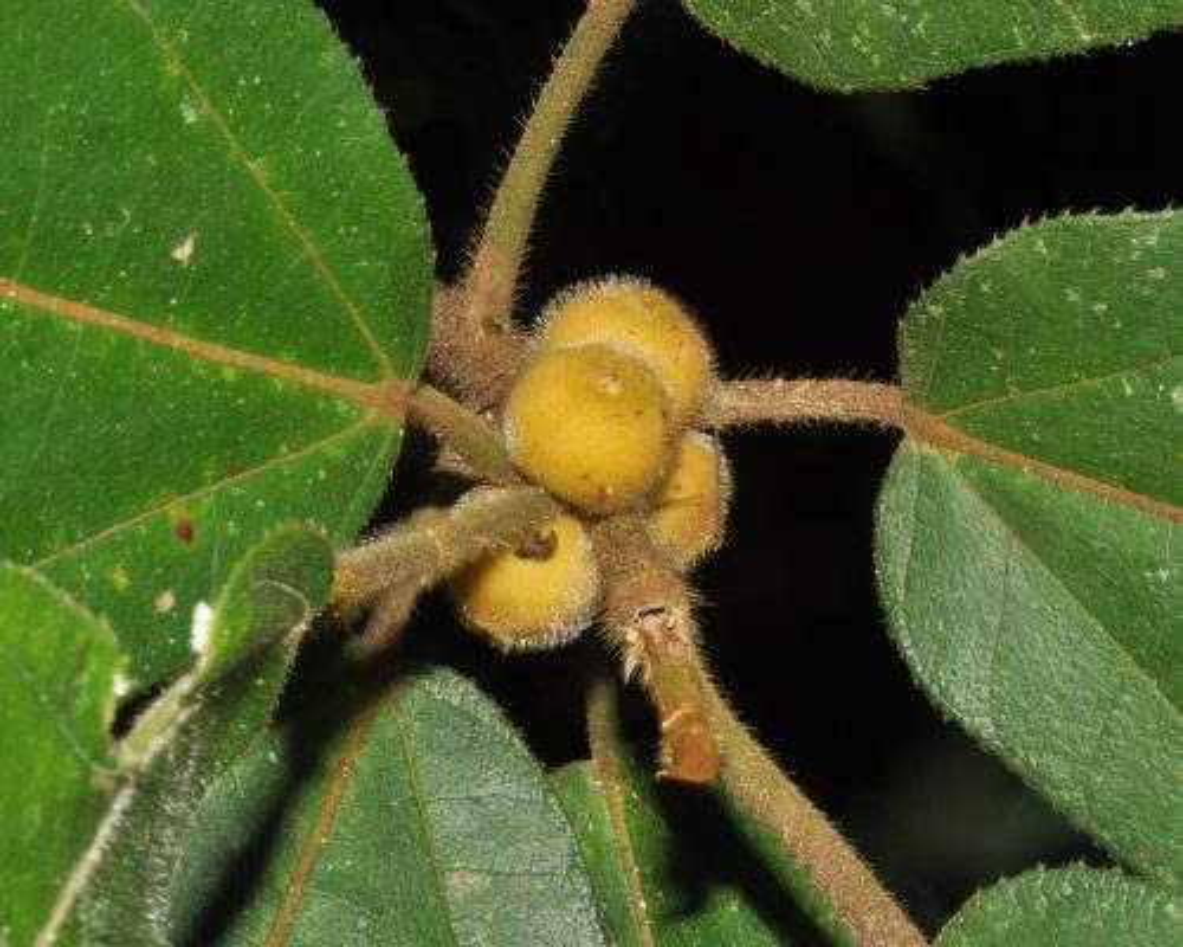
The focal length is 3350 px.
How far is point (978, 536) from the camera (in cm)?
26.6
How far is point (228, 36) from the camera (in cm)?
23.5
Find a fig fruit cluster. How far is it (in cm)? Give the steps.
Pixel: (602, 458)
Edges: (531, 647), (658, 292)
Span in the image = √((658 - 531)² + (647 - 292)²) = 377 px
True span ≈ 2.8 cm
Distance = focal length × true span / span in the image = 3350 × 2.8 / 377 = 24.9 cm
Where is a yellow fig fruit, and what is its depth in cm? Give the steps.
Pixel: (635, 335)
Edges: (561, 294), (708, 375)
Span in the image = √((708 - 561)² + (375 - 294)²) = 168 px
True span ≈ 1.3 cm
Distance = focal length × true span / span in the image = 3350 × 1.3 / 168 = 25.9 cm
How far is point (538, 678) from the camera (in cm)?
31.7
